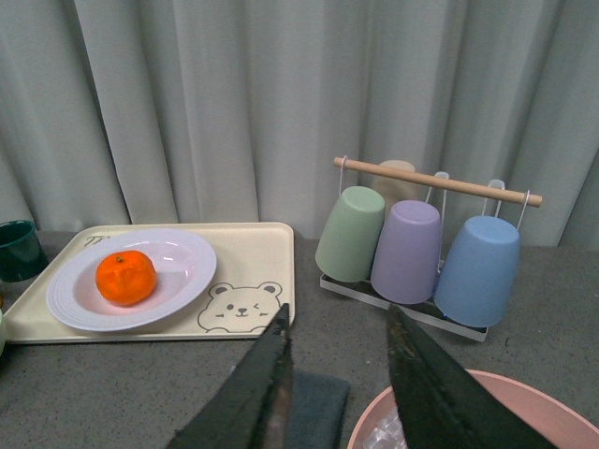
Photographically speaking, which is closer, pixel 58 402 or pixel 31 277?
pixel 58 402

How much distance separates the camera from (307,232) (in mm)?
671

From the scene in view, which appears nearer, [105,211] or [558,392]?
[558,392]

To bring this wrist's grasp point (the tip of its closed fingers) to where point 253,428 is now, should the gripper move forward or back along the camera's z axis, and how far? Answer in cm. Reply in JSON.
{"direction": "back", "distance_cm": 4.0}

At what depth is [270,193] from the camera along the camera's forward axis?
649mm

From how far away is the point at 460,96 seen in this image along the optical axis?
0.581 m

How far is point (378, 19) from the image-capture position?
0.517m

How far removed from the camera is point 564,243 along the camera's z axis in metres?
0.659

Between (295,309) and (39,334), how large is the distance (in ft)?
1.069

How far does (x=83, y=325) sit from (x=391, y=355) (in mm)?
448

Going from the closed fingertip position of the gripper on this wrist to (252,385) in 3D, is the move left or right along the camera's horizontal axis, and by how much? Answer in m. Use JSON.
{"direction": "left", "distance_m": 0.017}

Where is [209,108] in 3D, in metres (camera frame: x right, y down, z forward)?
(-0.133, -0.178, 0.546)

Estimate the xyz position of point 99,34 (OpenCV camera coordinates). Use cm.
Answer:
(-26.3, -25.6, 48.4)

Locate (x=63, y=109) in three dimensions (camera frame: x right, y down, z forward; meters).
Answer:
(-0.356, -0.179, 0.555)

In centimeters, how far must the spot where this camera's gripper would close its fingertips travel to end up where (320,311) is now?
41.6

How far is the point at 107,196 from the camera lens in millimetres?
645

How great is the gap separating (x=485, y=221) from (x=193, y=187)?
0.462m

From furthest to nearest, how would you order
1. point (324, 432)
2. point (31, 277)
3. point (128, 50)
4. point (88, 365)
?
point (31, 277) → point (128, 50) → point (88, 365) → point (324, 432)

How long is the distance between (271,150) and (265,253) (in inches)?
6.71

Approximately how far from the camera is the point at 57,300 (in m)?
0.479

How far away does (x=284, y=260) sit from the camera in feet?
1.983

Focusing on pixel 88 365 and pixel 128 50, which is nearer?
pixel 88 365

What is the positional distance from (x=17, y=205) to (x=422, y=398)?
2.621 feet

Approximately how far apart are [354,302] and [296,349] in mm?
116

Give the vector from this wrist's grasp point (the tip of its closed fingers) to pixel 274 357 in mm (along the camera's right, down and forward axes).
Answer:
(-13, 4, -23)

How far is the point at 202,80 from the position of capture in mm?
524

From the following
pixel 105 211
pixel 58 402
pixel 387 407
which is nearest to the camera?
pixel 387 407
